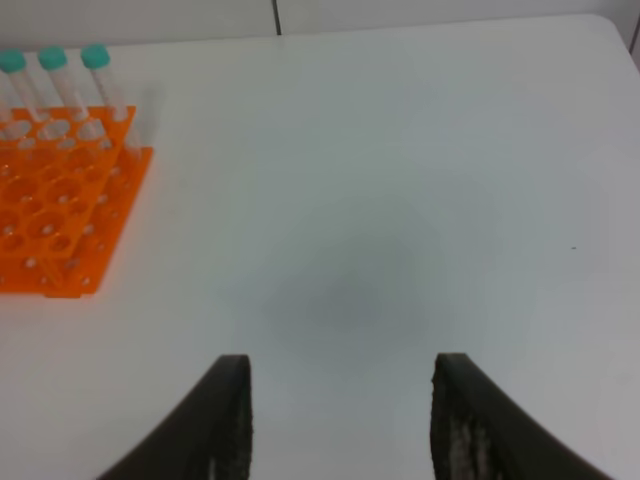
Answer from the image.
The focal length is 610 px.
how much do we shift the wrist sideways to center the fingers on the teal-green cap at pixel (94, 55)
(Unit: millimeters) left by 164 mm
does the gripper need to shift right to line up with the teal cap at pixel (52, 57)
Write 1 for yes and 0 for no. 0
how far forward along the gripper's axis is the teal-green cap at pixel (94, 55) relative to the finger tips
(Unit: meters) roughly 0.393 m
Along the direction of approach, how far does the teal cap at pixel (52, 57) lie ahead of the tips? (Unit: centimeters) roughly 39.7 cm
